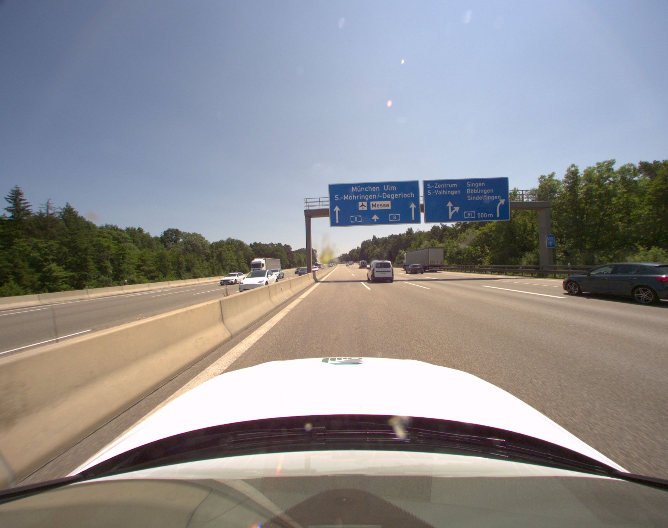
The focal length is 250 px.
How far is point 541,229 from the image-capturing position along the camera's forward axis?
25.6 metres

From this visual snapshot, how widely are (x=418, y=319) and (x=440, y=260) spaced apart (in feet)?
111

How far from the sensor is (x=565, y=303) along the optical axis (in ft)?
29.0

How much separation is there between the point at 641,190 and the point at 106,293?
55369 millimetres

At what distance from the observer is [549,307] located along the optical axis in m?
8.00

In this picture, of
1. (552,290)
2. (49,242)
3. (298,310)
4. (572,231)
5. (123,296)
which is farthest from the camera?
(49,242)

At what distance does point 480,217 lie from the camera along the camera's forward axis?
24.5 m

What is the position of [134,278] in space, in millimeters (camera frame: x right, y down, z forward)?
(-44402, 3347, 54463)

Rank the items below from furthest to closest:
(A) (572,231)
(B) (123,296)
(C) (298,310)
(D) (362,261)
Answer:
(D) (362,261) → (A) (572,231) → (B) (123,296) → (C) (298,310)

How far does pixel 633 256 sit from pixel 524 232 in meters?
16.1

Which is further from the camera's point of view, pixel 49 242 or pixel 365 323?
pixel 49 242

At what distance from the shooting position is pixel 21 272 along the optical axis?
38608 mm

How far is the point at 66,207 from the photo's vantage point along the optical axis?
48076 mm

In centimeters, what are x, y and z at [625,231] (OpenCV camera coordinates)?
(2911, -308, 2542)

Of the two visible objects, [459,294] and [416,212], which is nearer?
[459,294]

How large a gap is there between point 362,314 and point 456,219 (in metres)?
21.0

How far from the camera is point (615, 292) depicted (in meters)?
9.39

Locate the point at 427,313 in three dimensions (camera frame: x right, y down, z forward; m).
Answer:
(2.67, 1.51, 7.51)

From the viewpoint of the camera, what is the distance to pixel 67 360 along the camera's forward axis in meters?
2.32

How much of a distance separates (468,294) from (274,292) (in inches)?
334

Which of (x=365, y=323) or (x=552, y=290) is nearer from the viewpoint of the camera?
(x=365, y=323)

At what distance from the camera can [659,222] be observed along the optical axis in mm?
24211

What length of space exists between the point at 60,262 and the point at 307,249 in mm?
63453
